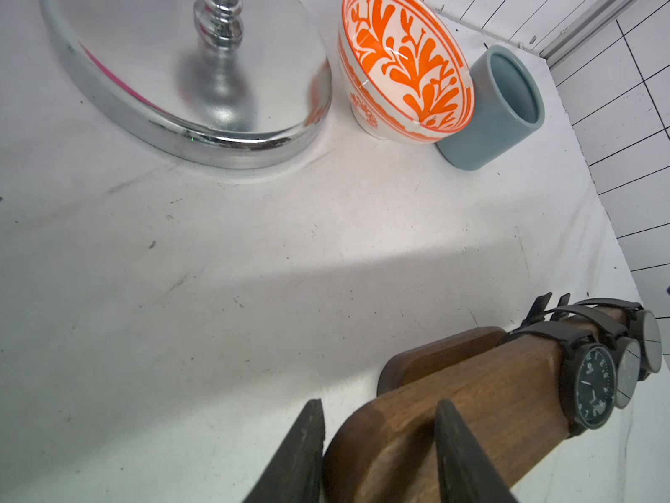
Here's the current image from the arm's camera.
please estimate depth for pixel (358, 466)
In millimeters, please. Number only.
85
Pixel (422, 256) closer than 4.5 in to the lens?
Nope.
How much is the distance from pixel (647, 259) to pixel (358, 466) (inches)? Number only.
25.0
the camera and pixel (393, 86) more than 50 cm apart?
Nope.
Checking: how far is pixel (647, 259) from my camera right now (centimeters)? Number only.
42.0
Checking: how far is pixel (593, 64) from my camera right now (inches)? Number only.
17.7
